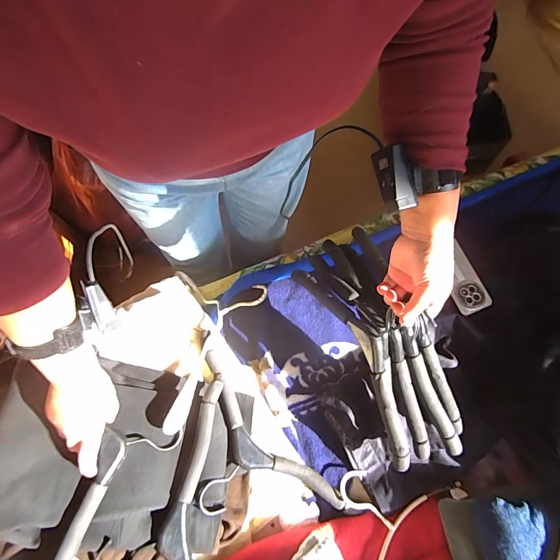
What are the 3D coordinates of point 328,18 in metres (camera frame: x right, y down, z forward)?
(0.028, -0.149, 0.198)

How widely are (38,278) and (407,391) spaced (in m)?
0.509

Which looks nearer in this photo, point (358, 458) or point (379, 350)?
point (379, 350)

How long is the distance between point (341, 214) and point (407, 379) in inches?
28.97

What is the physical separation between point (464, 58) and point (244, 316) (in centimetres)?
52.0

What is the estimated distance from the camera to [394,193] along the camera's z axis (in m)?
0.366

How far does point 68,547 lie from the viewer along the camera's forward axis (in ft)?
1.398

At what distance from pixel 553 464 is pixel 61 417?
28.24 inches

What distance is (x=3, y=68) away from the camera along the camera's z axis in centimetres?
16.3

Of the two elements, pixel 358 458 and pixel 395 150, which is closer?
pixel 395 150

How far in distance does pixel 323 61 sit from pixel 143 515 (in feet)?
1.890

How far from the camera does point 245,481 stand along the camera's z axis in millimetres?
561

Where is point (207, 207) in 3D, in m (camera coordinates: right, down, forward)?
(-0.144, -0.144, 0.693)

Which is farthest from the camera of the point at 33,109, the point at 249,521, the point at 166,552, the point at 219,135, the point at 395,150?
the point at 249,521

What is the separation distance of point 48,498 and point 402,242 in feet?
1.823

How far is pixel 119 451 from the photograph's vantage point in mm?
488

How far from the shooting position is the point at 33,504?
0.439m

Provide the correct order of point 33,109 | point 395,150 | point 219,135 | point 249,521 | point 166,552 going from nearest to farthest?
point 33,109, point 219,135, point 395,150, point 166,552, point 249,521

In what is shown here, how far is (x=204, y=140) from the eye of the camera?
0.771ft

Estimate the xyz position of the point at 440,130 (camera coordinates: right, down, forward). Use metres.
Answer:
(0.166, -0.154, 0.358)

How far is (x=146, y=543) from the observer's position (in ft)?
1.534

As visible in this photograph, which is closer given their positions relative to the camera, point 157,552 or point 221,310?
point 157,552

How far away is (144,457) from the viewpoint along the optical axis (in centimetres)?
50.4
